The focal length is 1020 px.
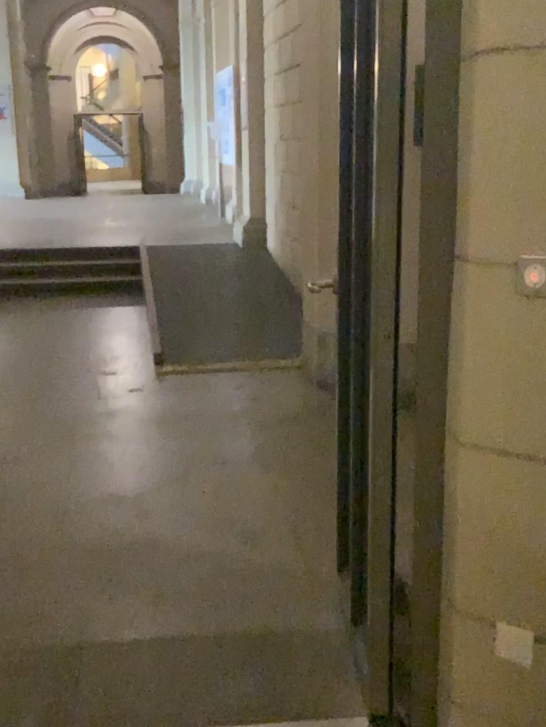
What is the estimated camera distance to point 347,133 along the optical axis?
9.74ft

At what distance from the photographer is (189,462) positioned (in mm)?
4757

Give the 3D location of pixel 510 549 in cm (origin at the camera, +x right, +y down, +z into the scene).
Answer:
(51, 40, 218)

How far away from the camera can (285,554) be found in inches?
148

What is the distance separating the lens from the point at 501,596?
222 cm

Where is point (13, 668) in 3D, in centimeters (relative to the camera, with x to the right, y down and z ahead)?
(-75, 88, 290)

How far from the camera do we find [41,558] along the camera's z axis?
3698 millimetres

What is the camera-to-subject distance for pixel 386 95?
2293 millimetres

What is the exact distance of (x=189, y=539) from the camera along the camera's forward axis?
3.89 m

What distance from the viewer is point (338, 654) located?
9.80 ft

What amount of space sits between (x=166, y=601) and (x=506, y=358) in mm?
1706

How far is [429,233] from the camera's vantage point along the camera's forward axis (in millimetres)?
2214

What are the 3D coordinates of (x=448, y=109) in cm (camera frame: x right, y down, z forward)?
(36, -52, 212)
